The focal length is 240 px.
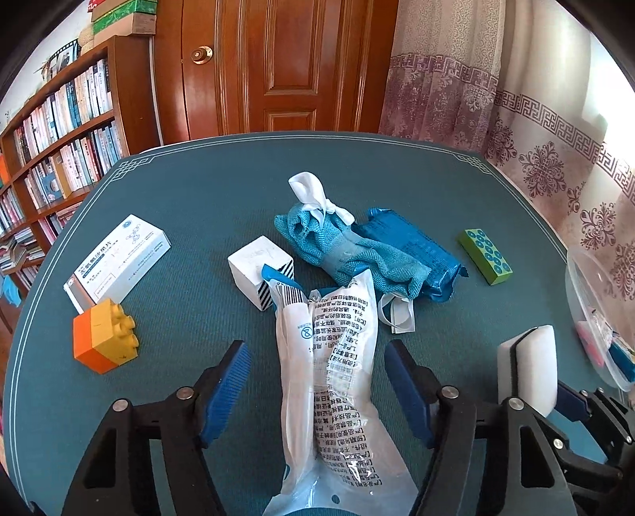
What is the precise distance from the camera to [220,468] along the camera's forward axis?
0.090 m

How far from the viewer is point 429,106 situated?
15.53 inches

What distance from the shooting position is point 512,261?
201 mm

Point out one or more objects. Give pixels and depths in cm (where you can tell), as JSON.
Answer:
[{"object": "orange-yellow toy brick", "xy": [105, 337]}, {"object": "wooden door", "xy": [278, 64]}, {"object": "patterned curtain", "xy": [556, 139]}, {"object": "teal cloth pouch", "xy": [345, 246], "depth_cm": 14.5}, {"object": "teal table mat", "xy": [199, 199], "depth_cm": 22.3}, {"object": "white printed plastic packet", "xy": [337, 365], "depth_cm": 9.3}]

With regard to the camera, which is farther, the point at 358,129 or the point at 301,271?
the point at 358,129

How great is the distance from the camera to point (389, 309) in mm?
141

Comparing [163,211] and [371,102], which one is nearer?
[163,211]

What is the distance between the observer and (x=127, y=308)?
141 millimetres

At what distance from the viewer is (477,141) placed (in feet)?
1.287

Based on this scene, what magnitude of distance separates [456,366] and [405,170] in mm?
257

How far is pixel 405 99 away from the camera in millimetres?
469

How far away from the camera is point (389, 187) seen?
0.842 feet

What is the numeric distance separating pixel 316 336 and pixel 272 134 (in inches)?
13.93

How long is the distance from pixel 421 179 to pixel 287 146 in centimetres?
18.9

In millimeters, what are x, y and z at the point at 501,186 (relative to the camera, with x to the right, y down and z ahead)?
(321, -162, 321)

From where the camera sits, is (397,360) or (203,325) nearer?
(397,360)

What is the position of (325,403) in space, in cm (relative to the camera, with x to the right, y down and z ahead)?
(0.2, 4.7, 8.4)

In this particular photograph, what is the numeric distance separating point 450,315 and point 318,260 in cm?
10.3
